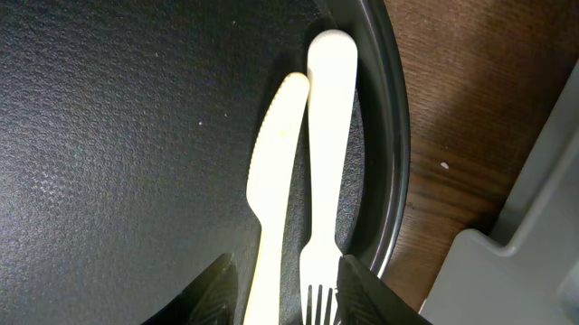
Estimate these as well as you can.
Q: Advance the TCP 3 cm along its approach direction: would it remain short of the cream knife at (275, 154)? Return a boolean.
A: True
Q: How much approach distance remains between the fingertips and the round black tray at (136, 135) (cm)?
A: 6.7 cm.
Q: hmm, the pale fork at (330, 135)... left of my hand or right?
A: Right.
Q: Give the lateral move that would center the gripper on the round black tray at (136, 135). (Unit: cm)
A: 7.6 cm to the left.
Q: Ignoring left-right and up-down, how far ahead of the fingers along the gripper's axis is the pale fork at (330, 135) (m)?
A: 0.059 m.
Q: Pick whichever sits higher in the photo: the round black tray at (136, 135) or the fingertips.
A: The round black tray at (136, 135).
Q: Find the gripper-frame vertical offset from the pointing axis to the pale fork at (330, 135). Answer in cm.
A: 2.5 cm up.
